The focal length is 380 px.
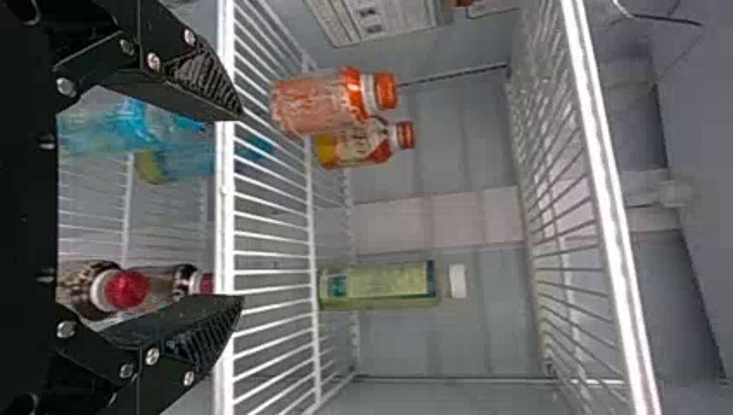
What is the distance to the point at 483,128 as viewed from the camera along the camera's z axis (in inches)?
24.33

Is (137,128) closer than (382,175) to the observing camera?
Yes

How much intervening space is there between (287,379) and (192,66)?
1.890 ft

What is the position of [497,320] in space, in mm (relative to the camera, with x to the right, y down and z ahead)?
(190, 176, 572)

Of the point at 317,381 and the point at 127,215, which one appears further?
the point at 127,215

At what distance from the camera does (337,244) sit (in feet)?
2.079

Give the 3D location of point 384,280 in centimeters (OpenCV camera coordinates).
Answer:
(1.4, 8.8, 43.8)

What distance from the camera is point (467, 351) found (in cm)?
57.4

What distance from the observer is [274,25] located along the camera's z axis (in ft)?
1.467

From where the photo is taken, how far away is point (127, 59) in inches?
4.32

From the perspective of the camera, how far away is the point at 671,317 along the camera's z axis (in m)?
0.502

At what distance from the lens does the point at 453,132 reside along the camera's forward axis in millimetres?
631

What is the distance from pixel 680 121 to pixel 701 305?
24.4cm

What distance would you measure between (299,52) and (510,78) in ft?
1.069

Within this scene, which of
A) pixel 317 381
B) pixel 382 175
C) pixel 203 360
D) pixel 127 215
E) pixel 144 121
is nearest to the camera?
pixel 203 360

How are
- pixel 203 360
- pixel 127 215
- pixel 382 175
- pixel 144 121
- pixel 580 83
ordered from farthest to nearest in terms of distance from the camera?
pixel 382 175 → pixel 127 215 → pixel 144 121 → pixel 580 83 → pixel 203 360

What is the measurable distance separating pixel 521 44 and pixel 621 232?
329 mm

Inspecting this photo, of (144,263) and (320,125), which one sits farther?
(144,263)

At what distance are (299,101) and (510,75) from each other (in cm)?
36.8

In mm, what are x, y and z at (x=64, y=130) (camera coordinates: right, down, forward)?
(-344, -84, 416)

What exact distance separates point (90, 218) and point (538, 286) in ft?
2.045

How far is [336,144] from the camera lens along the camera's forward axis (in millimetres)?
501

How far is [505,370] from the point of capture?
21.86 inches
